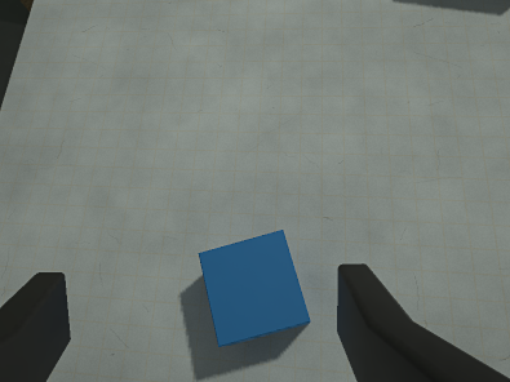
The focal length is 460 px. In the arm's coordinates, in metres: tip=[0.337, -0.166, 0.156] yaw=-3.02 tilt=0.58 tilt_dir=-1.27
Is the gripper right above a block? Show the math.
Block: pixel (253, 289)
Going straight down, the gripper lands at: (242, 317)
Offset right in the image ~ 0.006 m
Offset up in the image ~ 0.012 m
Image right, in the arm's axes = (cos(yaw), sin(yaw)) = (cos(-3.02), sin(-3.02)) = (-0.993, -0.121)
Image up, in the arm's axes = (-sin(yaw), cos(yaw)) = (0.121, -0.993)
Move = offset right * image right + offset up * image up = 0.006 * (-0.993, -0.121) + 0.012 * (0.121, -0.993) = (-0.005, -0.013) m
Goal = tip + move = (0.337, -0.166) + (-0.005, -0.013) = (0.332, -0.179) m
Length of the move = sqrt((-0.005)**2 + (-0.013)**2) = 0.014 m
Lined up (within 0.02 m)? 0.014 < 0.02, so yes
